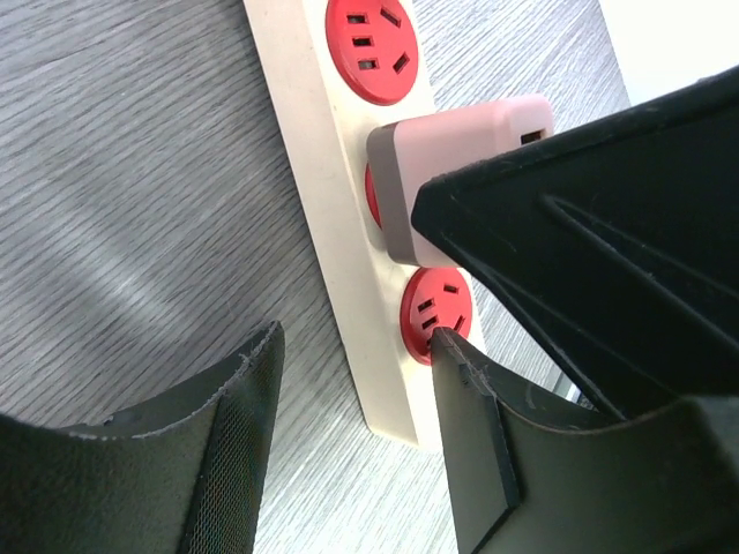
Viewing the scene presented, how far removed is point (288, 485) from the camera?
0.504 ft

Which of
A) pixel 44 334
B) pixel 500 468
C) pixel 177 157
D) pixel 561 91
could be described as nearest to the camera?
pixel 500 468

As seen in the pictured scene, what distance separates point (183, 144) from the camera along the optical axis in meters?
0.14

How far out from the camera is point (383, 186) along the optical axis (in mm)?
126

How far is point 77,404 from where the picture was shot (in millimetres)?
115

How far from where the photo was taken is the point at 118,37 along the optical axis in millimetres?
124

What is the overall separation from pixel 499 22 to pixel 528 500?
0.25 metres

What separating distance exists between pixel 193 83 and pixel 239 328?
0.251 feet

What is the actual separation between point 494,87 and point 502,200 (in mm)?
175

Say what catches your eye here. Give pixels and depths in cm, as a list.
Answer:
- tabletop (117, 231): 12.3 cm

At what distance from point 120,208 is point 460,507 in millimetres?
117

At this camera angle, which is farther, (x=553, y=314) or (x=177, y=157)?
(x=177, y=157)

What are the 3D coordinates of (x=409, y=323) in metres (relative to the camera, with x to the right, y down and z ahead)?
(0.012, 0.014, 0.144)

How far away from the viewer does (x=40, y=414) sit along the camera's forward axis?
110 mm

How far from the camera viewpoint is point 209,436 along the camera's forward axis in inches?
2.97

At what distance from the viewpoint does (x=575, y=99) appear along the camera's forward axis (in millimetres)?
298

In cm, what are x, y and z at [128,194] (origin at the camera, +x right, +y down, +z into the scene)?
(-6.7, -2.4, 12.5)

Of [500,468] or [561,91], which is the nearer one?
[500,468]
